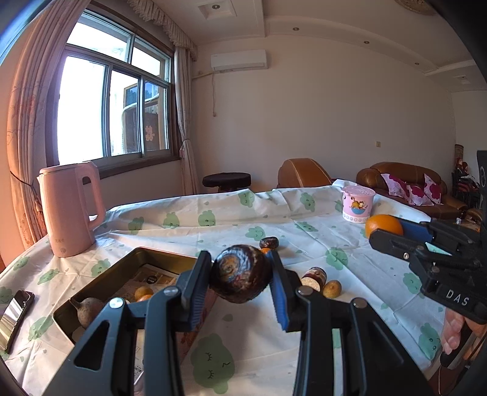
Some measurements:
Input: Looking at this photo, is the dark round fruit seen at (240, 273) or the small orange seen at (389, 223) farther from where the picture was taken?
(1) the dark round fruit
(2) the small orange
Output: 2
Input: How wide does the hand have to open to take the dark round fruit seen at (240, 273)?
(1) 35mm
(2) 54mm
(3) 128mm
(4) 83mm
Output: 1
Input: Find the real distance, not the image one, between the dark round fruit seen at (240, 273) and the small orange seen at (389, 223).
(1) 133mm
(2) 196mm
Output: 1
